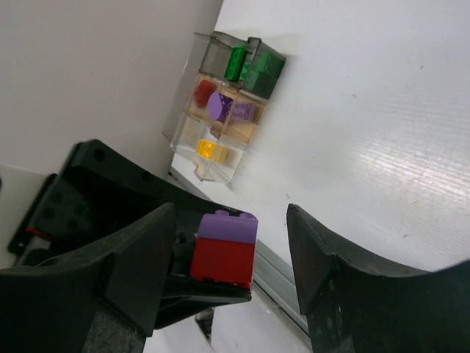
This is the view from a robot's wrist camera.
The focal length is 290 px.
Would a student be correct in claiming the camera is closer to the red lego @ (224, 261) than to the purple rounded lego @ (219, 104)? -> yes
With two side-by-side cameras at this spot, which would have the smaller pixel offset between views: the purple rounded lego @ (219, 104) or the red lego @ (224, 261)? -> the purple rounded lego
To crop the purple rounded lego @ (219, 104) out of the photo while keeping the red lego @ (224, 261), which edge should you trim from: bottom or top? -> top
